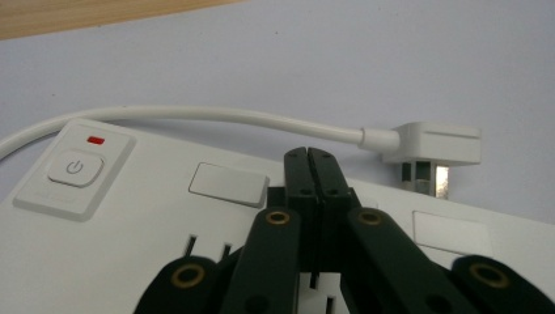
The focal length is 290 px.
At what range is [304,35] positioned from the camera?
21.1 centimetres

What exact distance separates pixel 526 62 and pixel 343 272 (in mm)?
249

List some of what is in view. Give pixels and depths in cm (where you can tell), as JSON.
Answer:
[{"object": "white cord", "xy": [215, 117]}, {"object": "white plug", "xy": [436, 148], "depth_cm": 12.2}, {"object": "white power strip", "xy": [131, 221], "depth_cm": 10.1}]

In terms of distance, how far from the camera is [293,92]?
179mm

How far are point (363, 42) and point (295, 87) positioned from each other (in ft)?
0.245

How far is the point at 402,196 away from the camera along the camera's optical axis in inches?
4.57

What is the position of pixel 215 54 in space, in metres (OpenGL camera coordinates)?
(-0.042, 0.070, -0.191)

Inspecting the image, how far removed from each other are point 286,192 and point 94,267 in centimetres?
6.8

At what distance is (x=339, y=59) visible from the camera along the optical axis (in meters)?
0.200

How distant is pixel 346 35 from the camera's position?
0.216 meters

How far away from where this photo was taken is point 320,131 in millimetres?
133

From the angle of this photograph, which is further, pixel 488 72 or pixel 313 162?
pixel 488 72

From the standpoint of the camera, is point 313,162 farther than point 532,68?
No

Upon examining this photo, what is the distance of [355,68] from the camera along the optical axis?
0.196 meters

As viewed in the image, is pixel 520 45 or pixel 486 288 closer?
pixel 486 288

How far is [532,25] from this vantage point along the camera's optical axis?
0.249 meters

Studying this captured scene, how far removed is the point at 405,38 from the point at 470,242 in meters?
0.171

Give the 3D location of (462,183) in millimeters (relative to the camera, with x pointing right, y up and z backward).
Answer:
(100, -14, -153)
